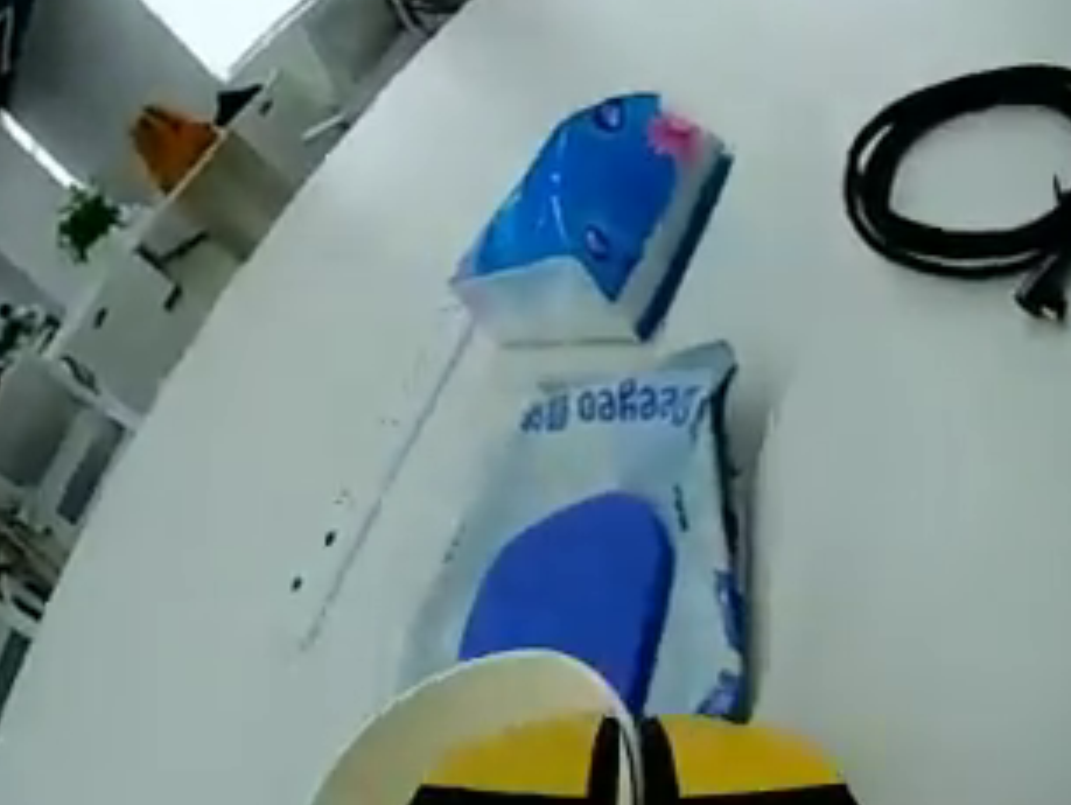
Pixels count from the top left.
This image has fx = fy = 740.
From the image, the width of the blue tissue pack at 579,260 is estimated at 0.091 m.
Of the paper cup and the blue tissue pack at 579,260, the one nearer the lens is the paper cup.
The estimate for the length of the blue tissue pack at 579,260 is 0.148 m.
